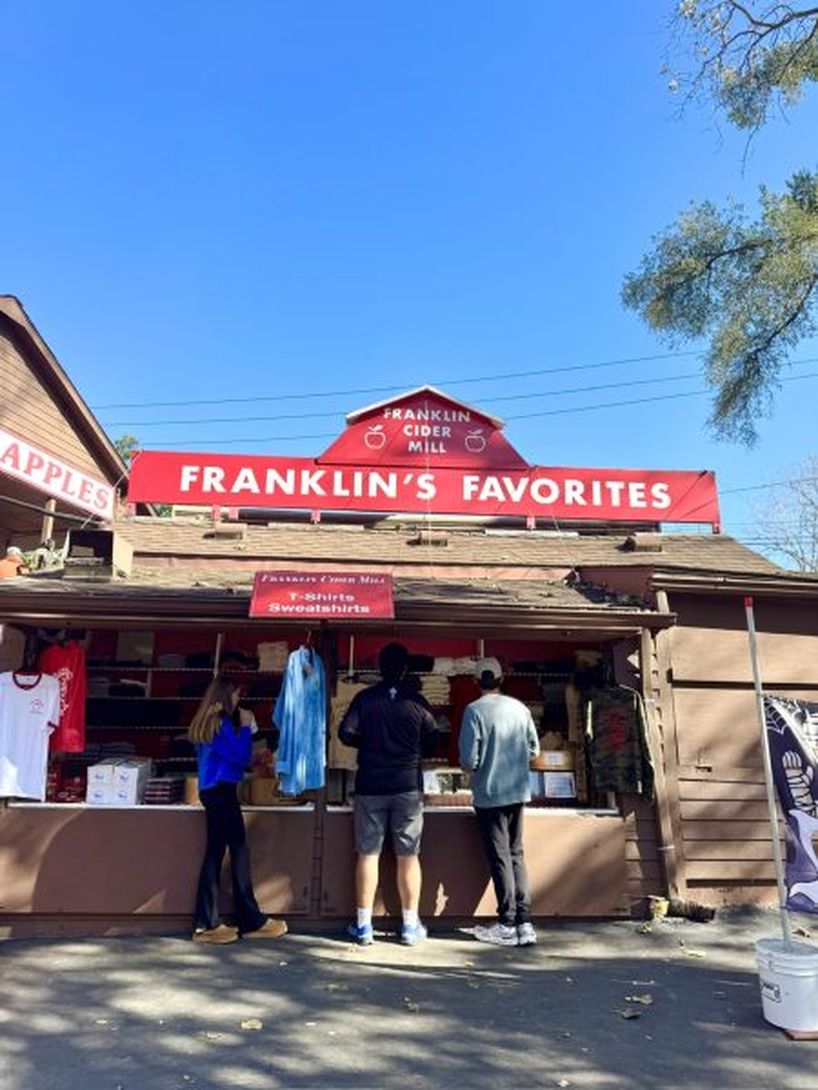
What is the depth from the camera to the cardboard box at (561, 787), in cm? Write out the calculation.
Opposite edges: (542, 785), (575, 785)
Physical size parallel to the image plane ≈ 30.7 cm
Size in pixels = 575 - 542 = 33 px
Focal length ≈ 740 px
Distance = focal length × physical size / size in pixels = 740 × 30.7 / 33 = 688.4 cm
